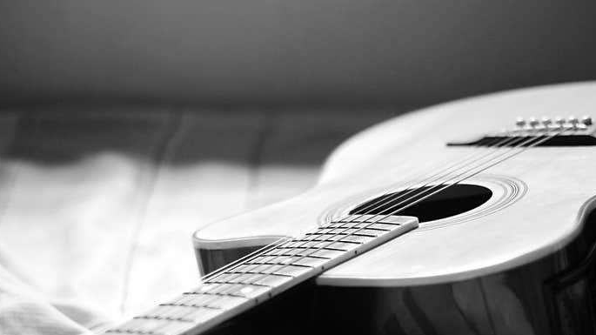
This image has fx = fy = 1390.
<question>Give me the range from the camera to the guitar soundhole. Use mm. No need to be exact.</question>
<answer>952</answer>
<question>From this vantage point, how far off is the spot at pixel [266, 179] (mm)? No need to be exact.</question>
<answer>1319</answer>
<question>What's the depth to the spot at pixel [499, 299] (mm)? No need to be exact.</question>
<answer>790</answer>
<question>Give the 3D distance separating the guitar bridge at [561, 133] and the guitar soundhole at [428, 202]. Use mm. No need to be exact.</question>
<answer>137</answer>
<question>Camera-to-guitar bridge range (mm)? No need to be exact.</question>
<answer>1022</answer>
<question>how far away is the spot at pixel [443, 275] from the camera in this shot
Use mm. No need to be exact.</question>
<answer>787</answer>
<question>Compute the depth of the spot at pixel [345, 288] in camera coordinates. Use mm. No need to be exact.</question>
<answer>803</answer>
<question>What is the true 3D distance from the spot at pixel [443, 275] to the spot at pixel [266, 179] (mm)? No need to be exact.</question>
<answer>551</answer>
